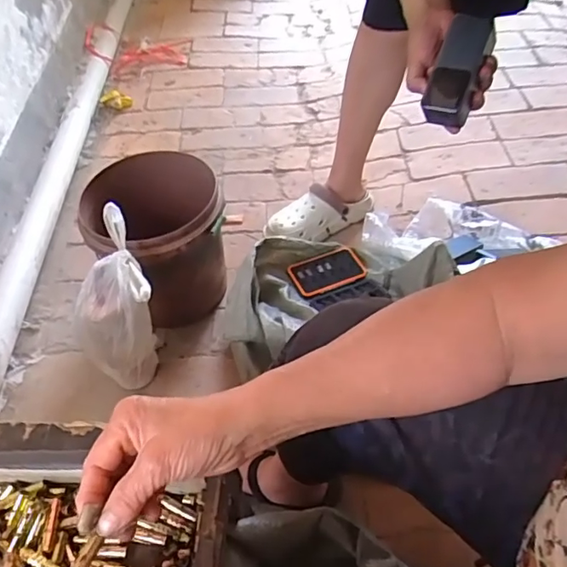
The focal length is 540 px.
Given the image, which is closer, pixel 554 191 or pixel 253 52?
pixel 554 191

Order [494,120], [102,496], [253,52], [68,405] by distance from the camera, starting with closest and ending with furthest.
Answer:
[102,496] < [68,405] < [494,120] < [253,52]

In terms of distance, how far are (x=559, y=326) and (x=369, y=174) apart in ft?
3.528

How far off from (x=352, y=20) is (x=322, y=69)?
0.457 metres

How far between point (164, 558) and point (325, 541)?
0.257 m

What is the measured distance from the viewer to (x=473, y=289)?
39.9 centimetres

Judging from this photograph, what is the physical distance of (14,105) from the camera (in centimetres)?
124.7

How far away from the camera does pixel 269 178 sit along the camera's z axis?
141.8 centimetres

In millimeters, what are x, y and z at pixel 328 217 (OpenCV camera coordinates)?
(97, -144, 1187)

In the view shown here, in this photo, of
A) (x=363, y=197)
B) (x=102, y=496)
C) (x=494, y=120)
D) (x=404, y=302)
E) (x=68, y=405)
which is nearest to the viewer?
(x=102, y=496)

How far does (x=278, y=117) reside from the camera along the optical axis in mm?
1626

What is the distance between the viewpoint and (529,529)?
39.9cm

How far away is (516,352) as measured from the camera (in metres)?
0.383

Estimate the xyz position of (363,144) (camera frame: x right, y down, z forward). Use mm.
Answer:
(168, -290, 1142)

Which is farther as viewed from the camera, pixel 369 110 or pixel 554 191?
pixel 554 191

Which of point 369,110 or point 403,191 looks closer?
point 369,110

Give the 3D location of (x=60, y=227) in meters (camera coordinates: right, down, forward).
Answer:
(-0.535, -0.134, 1.284)

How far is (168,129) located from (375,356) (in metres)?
1.355

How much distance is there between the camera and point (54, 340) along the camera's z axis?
1077mm

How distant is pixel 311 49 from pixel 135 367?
55.79 inches

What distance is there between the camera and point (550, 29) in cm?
173.3

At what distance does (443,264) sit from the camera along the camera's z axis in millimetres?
853

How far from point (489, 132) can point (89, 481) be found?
1.335 m
